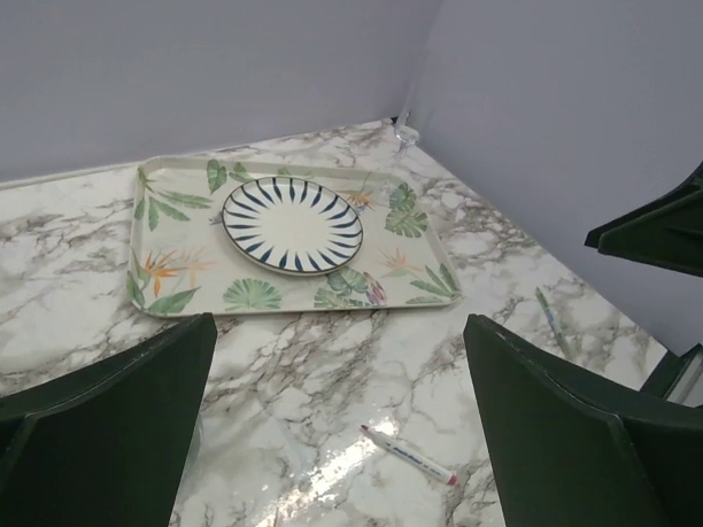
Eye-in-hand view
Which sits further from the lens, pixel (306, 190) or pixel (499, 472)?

pixel (306, 190)

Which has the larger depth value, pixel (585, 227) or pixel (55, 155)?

pixel (585, 227)

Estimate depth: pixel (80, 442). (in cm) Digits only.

8.0

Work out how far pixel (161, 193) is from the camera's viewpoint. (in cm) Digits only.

64.9

